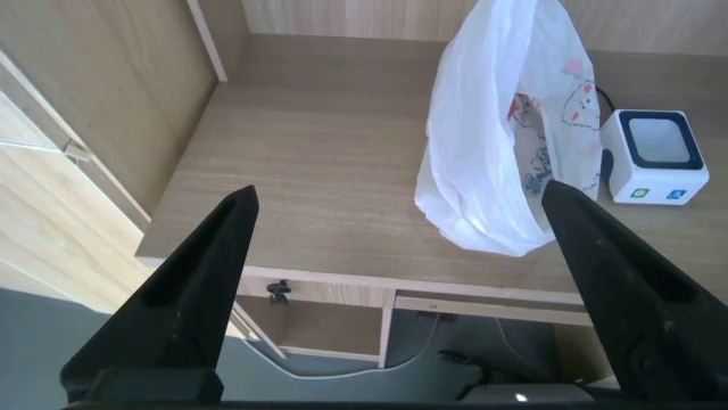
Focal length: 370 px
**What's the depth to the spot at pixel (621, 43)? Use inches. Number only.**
25.3

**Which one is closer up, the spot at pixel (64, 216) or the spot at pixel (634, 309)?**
spot at pixel (634, 309)

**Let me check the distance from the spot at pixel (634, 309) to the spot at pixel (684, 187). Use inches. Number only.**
19.4

